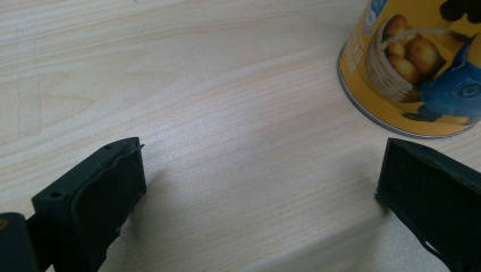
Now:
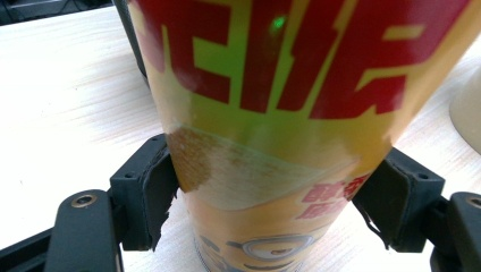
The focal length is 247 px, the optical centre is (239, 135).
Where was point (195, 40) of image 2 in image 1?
moved
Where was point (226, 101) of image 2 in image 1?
moved
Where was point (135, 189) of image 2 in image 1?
moved
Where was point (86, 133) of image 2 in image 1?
out of view
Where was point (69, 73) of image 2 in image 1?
out of view
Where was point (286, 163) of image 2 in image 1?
moved
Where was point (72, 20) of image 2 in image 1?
out of view
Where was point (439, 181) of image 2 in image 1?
out of view
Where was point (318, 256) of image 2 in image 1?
out of view
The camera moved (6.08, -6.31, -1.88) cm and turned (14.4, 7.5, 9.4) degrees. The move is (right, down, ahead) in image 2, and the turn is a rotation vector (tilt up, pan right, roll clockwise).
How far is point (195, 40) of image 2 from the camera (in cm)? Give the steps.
Same point in image 1: it moved, so can't triangulate
Depth by eye: about 3.7 cm
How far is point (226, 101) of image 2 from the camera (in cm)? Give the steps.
Same point in image 1: it moved, so can't triangulate
Depth by eye: about 4.2 cm
